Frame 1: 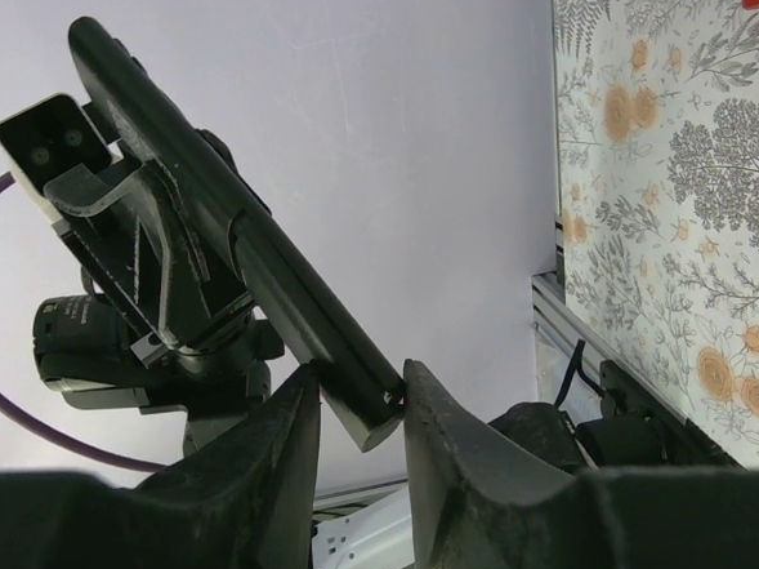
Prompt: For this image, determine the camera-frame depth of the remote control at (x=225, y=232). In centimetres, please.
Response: 15.0

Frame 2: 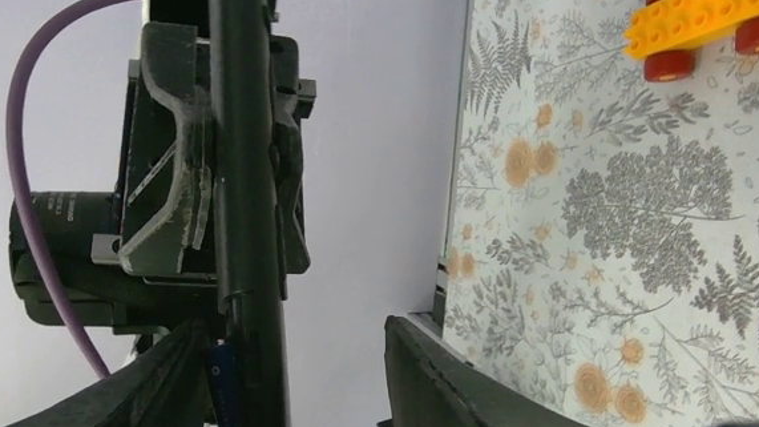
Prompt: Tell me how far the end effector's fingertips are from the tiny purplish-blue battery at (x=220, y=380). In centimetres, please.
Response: 3.3

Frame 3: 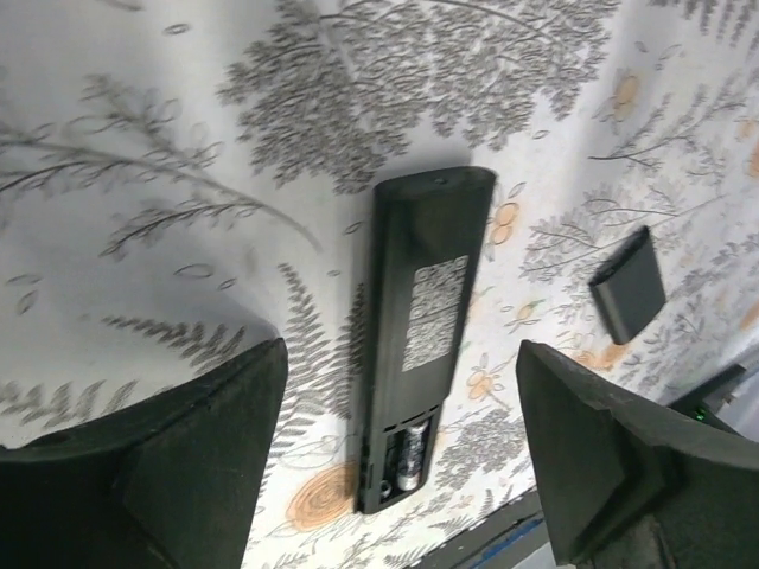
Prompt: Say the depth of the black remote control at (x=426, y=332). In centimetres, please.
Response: 16.2

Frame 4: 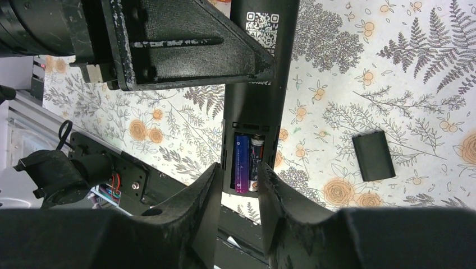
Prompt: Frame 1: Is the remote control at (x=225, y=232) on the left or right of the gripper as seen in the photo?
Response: left

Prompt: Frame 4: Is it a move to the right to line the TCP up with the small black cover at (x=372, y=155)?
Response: Yes.

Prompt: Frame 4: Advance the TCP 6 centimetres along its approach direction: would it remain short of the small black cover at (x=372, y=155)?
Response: Yes.

